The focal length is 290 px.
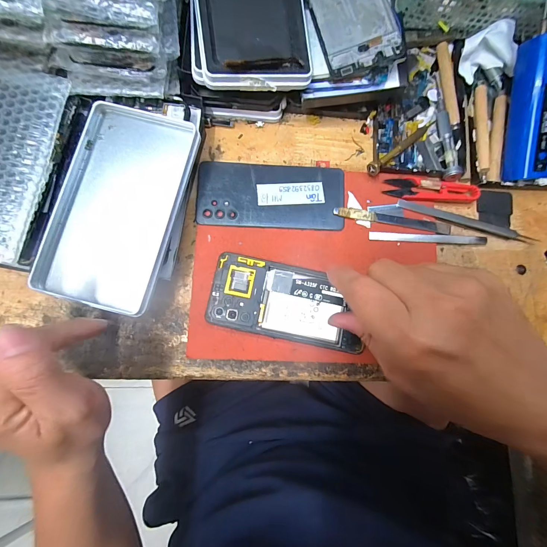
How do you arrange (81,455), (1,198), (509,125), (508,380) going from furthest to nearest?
(509,125) > (1,198) > (81,455) > (508,380)

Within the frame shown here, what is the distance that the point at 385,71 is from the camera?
0.281 metres

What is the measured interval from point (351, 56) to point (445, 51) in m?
0.142

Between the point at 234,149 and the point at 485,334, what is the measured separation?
284mm

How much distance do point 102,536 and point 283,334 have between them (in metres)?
0.224

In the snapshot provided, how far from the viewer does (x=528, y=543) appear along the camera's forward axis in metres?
0.432

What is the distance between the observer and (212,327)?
286mm

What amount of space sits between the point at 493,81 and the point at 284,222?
0.289m

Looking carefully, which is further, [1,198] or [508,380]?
[1,198]

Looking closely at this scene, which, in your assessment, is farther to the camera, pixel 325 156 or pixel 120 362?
pixel 325 156

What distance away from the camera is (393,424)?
0.417 m

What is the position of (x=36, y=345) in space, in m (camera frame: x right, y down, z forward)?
(-0.136, 0.041, 0.167)

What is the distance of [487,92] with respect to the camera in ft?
1.094

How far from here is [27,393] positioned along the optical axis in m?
0.160

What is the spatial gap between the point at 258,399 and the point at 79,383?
0.310 metres

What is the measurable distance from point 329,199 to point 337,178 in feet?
0.083

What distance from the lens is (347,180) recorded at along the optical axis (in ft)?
1.038

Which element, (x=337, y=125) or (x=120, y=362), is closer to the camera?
(x=120, y=362)

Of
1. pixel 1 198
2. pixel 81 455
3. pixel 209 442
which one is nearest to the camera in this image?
pixel 81 455

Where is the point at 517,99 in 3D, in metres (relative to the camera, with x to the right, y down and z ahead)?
(0.250, -0.178, 0.296)

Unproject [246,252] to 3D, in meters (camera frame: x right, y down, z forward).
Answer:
(-0.027, -0.022, 0.299)

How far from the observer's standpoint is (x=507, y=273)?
1.029 ft

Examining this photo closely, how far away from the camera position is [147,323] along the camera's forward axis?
0.289 metres
